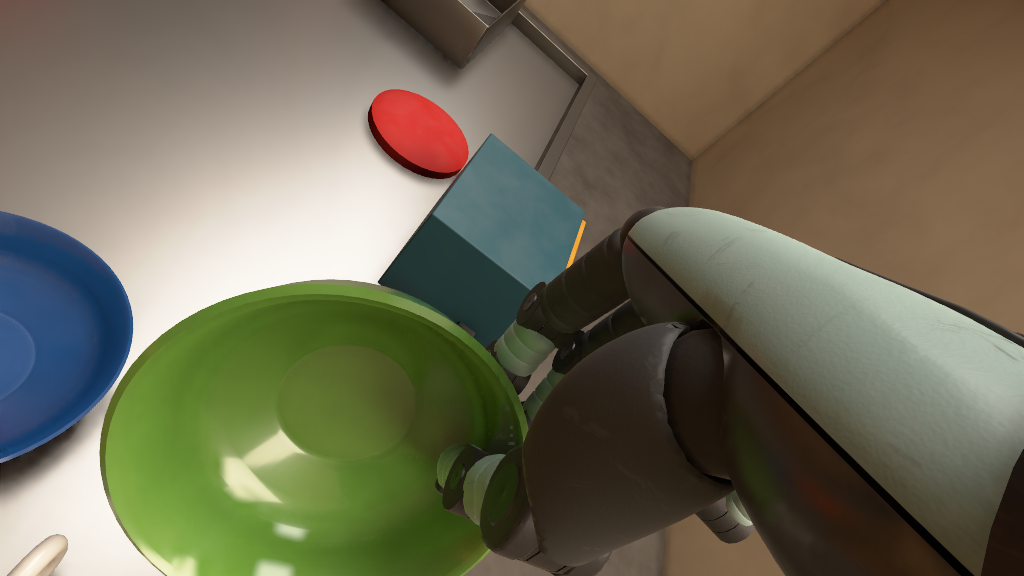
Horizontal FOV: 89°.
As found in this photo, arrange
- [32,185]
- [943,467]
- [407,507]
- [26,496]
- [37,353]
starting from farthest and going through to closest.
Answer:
[32,185], [37,353], [26,496], [407,507], [943,467]

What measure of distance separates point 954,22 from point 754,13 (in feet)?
3.569

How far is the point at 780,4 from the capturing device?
10.013ft

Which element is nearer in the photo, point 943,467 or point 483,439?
point 943,467

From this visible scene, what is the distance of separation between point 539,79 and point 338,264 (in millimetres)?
690

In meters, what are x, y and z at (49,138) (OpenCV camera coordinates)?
(-0.398, -0.129, 0.449)

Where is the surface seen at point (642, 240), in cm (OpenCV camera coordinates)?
(2.7, -1.0, 10.9)

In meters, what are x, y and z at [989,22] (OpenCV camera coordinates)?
(1.905, -1.059, 2.079)

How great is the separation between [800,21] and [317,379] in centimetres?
376.5

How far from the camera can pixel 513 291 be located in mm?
520

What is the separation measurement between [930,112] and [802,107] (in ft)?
3.113

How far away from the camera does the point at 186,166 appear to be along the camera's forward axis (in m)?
0.510

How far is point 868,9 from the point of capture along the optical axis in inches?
116.17

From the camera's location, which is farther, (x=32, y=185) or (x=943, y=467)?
(x=32, y=185)

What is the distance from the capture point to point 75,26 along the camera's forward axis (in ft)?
1.695

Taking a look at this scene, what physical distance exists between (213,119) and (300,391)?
1.684 ft

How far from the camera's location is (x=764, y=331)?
0.218 feet

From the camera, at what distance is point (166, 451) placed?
0.141 meters

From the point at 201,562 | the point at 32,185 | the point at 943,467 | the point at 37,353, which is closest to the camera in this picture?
the point at 943,467

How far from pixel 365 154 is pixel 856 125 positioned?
2.528 meters

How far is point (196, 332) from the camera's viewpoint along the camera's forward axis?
11.7cm

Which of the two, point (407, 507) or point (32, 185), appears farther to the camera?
point (32, 185)

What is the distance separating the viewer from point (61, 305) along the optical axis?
0.379 metres
